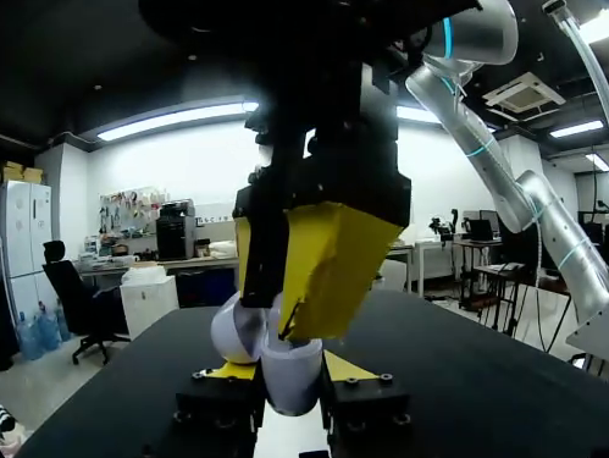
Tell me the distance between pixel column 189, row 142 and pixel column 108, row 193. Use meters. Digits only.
1.42
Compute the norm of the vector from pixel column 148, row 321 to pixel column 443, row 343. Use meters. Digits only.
2.26
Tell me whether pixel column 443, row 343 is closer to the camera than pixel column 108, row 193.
Yes.
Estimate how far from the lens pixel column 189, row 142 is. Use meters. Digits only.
3.09
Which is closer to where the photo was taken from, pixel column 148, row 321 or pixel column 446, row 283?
pixel column 148, row 321
